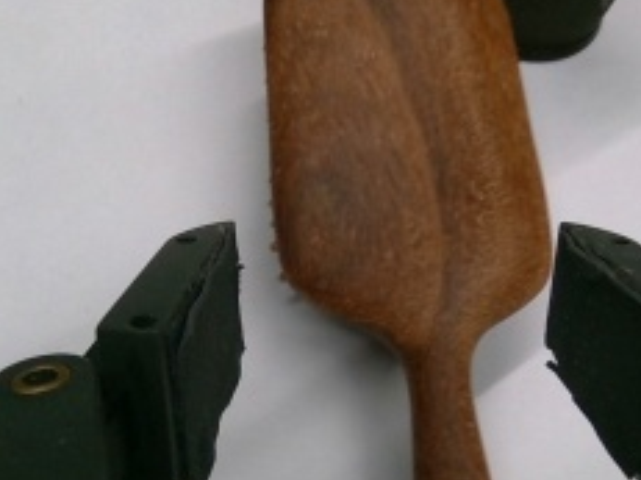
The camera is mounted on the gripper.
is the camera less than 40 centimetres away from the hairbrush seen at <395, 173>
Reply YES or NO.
YES
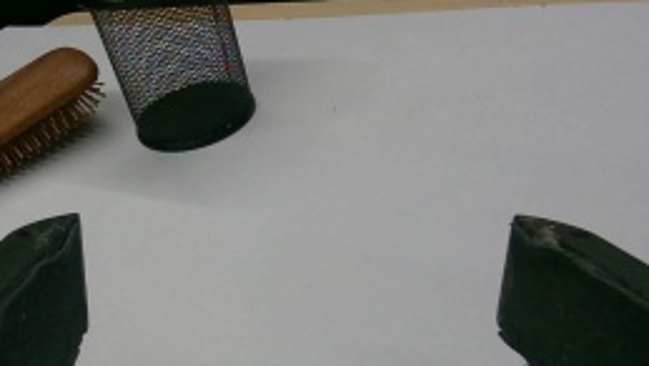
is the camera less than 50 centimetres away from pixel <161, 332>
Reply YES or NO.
YES
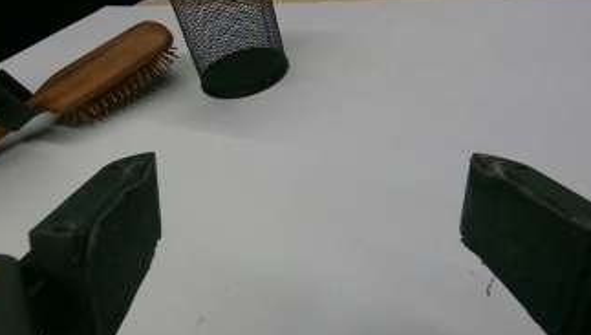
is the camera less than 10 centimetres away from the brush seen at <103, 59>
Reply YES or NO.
NO
